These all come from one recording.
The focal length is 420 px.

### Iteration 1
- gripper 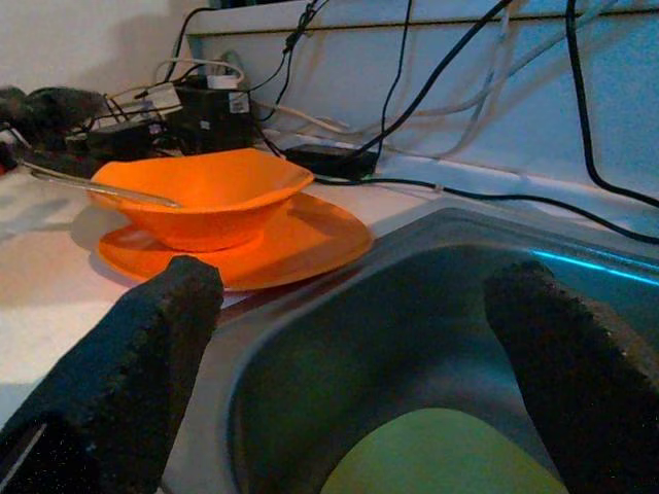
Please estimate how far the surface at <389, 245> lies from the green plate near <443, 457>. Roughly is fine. 8 inches
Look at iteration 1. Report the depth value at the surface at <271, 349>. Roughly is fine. 11 inches

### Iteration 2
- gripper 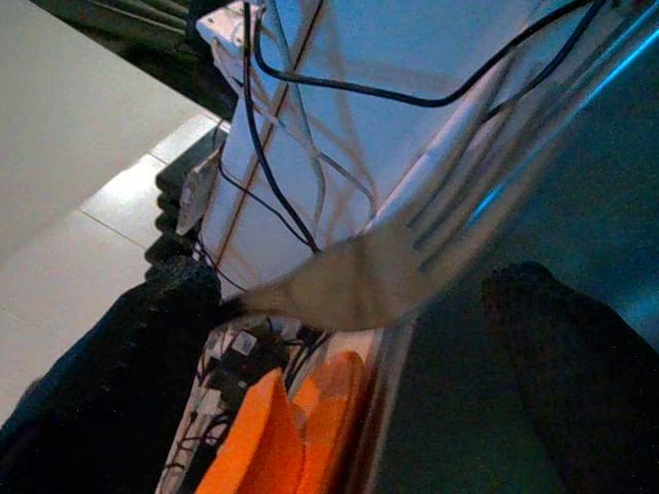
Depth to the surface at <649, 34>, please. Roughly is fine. 9 inches
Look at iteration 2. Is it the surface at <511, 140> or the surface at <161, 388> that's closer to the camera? the surface at <161, 388>
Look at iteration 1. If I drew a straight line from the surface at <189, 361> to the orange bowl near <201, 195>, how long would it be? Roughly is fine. 15 inches
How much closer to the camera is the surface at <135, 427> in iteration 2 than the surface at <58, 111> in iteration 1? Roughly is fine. 13 inches
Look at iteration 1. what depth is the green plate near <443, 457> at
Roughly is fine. 14 inches
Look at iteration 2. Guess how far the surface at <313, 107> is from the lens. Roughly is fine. 16 inches
